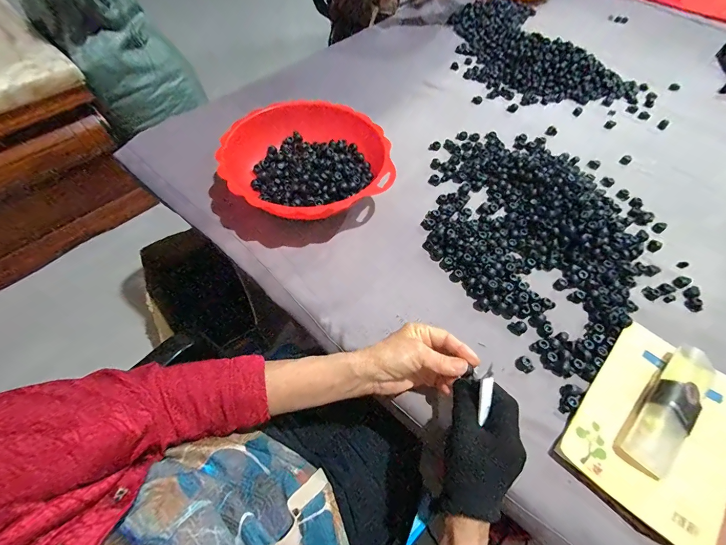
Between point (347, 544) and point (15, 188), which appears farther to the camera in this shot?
point (15, 188)

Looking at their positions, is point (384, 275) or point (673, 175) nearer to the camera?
point (384, 275)

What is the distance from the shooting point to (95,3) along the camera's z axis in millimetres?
841

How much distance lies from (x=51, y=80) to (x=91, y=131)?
0.480 feet

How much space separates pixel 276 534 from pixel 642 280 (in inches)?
21.84

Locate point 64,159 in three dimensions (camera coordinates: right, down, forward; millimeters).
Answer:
(-855, -325, 957)

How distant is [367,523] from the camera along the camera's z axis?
0.373 metres

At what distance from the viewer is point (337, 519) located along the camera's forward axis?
0.327 meters

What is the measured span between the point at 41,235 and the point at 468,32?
1.402m

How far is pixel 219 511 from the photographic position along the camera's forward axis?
0.870 feet

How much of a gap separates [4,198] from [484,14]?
1.397 metres

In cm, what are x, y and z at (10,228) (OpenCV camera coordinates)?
(-102.7, -12.8, 97.3)

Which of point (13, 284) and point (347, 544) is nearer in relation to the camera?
point (347, 544)

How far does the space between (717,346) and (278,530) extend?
22.34 inches

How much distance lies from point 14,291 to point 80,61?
73.1cm

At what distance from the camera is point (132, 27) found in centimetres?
94.5

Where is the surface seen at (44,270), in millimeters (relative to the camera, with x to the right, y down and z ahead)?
(-1028, -7, 1077)

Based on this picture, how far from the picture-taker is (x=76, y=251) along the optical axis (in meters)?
1.109

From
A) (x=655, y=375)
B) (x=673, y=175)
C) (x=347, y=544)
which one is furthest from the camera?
(x=673, y=175)

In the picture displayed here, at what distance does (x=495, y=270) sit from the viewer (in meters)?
0.454

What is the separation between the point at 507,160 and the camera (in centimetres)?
58.3

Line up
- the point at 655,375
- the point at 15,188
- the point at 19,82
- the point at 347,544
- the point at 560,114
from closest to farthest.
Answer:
the point at 347,544 → the point at 655,375 → the point at 560,114 → the point at 19,82 → the point at 15,188

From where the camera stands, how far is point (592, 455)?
34.8cm
